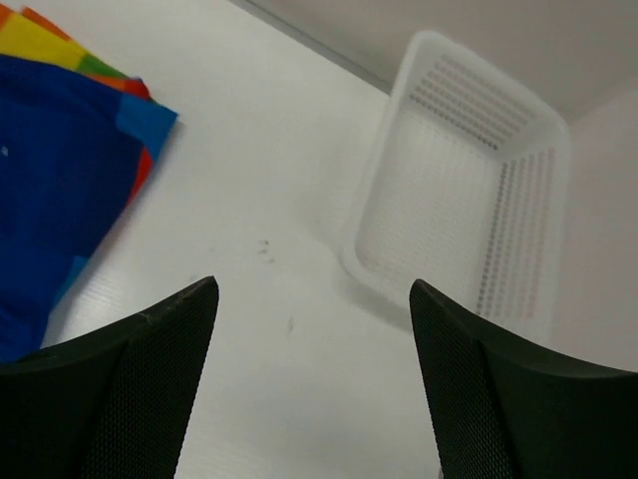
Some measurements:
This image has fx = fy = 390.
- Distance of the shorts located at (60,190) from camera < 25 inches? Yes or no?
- Yes.
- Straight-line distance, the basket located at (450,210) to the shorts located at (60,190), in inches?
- 18.4 inches or so.
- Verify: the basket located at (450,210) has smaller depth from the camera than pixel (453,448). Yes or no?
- No.
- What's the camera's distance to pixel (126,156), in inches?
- 15.4 inches or so.
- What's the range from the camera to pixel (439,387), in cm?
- It's about 11.0 centimetres away.
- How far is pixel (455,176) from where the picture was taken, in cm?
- I'd say 58.2 centimetres.
